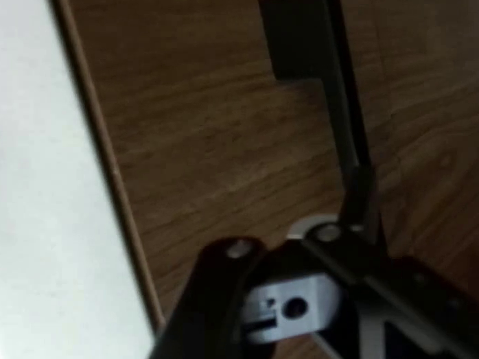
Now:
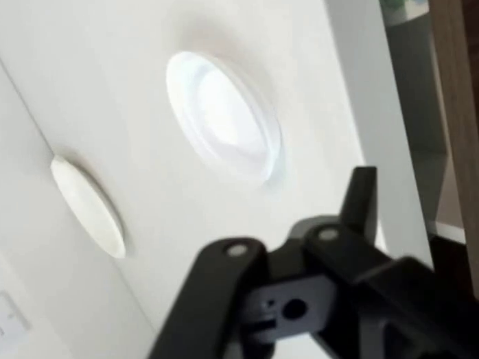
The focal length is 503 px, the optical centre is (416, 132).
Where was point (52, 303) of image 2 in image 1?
out of view
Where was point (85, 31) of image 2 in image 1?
out of view
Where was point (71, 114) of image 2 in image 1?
out of view
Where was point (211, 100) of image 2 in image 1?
out of view
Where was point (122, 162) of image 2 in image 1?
out of view
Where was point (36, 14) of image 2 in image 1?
out of view
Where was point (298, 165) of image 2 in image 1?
out of view
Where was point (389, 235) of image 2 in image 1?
out of view
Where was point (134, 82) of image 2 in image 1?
out of view
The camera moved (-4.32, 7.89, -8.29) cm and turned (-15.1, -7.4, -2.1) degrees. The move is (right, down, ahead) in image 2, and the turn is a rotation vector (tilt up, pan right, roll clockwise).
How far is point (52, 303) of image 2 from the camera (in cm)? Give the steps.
In image 1: out of view, so can't triangulate
Depth ≈ 69.1 cm
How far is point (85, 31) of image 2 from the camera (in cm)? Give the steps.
In image 1: out of view, so can't triangulate
Depth ≈ 41.2 cm
